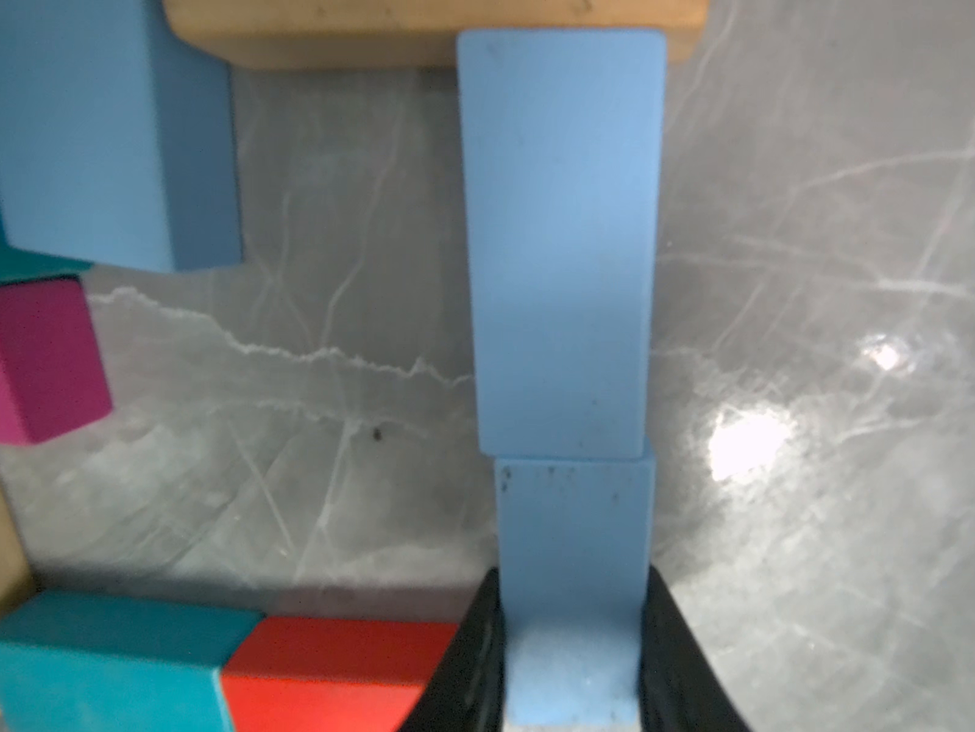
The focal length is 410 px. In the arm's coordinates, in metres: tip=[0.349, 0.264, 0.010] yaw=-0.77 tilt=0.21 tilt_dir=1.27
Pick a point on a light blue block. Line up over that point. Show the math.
Light blue block: pixel (574, 538)
Going straight down, the gripper lands at: (571, 598)
Gap right in the image ≈ 0.001 m
Gap up in the image ≈ 0.025 m
Image right, in the arm's axes = (cos(yaw), sin(yaw)) = (cos(-0.77), sin(-0.77)) = (0.718, -0.696)
Image up, in the arm's axes = (-sin(yaw), cos(yaw)) = (0.696, 0.718)
Move = gap right * image right + gap up * image up = 0.001 * (0.718, -0.696) + 0.025 * (0.696, 0.718) = (0.018, 0.017) m
New position = tip + move = (0.349, 0.264) + (0.018, 0.017) = (0.367, 0.281) m
Distance to move = sqrt(0.018^2 + 0.017^2) = 0.025 m
Lined up before moving (within 0.02 m)? 0.025 >= 0.02, so no
